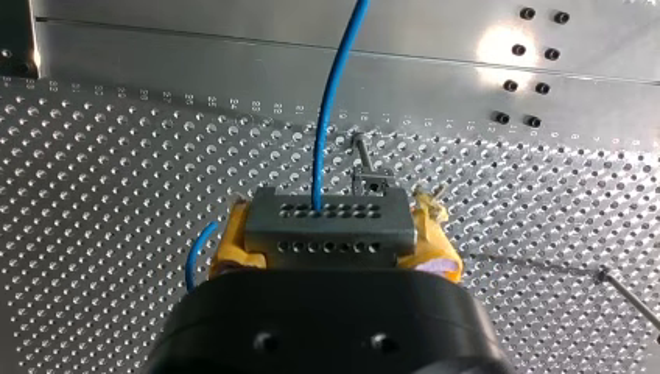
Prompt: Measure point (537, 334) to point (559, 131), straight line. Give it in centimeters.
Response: 23.3 cm

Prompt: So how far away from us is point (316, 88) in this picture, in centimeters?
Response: 42.7 cm

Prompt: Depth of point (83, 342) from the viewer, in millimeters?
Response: 524 mm

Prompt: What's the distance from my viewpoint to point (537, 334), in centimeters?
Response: 53.2 cm

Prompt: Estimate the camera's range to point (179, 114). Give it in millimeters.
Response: 436 mm

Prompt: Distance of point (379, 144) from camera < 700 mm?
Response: yep

